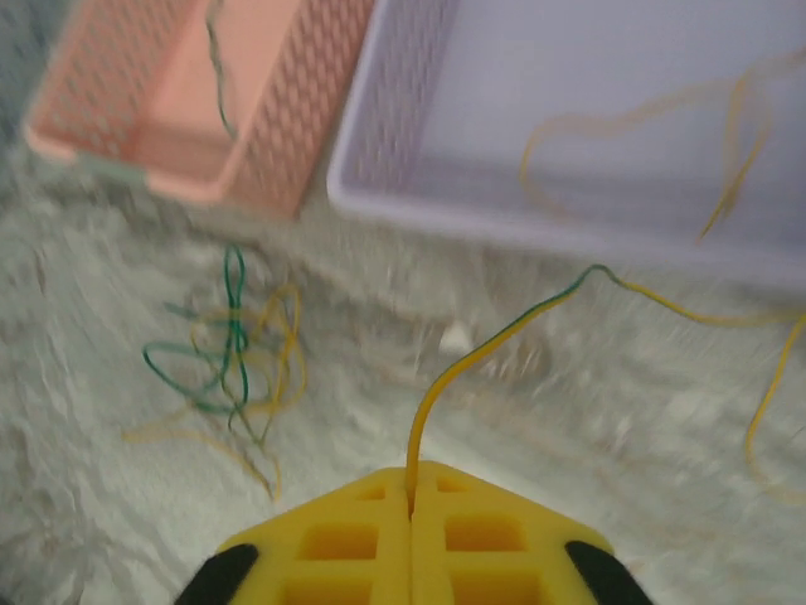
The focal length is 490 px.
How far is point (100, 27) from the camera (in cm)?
38.6
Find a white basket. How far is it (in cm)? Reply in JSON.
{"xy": [457, 76], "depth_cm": 33.6}
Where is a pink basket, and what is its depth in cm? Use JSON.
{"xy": [127, 107], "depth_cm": 42.2}
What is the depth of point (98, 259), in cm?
43.5
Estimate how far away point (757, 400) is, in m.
0.24
